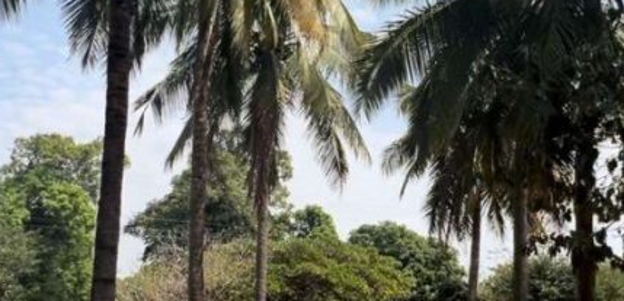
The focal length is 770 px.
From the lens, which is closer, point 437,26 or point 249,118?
point 437,26

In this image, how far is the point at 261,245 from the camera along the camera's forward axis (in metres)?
17.8

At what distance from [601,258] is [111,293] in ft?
18.2

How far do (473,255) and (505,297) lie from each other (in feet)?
30.5

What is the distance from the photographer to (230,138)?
19.6m

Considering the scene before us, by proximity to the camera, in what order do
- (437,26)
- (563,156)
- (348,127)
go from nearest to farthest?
(563,156) < (437,26) < (348,127)

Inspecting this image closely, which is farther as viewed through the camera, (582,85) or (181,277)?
(181,277)

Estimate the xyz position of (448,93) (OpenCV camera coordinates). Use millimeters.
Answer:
(1782, -739, 10086)

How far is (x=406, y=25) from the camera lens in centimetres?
1135

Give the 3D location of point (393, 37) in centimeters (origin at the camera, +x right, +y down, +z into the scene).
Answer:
(120, -168, 1145)

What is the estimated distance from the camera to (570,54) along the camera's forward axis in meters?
8.54

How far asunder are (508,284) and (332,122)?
547 inches

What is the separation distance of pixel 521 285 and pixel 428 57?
521cm

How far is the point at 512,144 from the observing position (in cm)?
912

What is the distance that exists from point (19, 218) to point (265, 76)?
2670 centimetres

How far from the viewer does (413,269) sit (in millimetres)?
46935

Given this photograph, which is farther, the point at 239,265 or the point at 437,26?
the point at 239,265

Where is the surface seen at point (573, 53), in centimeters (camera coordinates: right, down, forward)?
(288, -107, 853)

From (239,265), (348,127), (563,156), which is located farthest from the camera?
(239,265)

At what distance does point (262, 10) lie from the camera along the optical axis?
12715 millimetres

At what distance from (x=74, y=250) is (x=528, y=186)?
34.8 metres

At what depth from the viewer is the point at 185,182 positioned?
52812 mm

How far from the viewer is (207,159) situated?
45.4ft
